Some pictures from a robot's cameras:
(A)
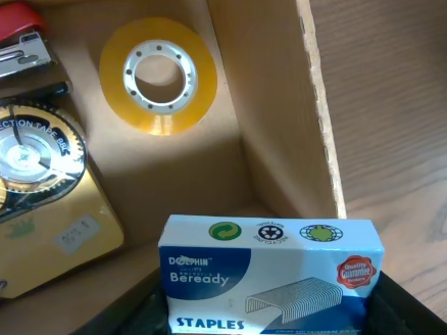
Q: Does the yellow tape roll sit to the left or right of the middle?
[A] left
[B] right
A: A
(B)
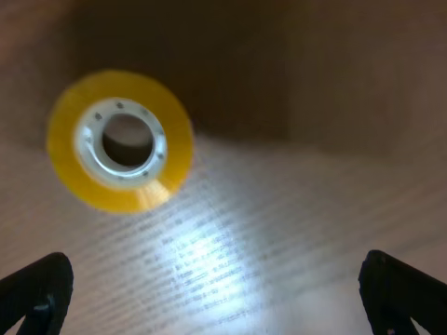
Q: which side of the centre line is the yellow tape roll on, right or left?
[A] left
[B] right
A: A
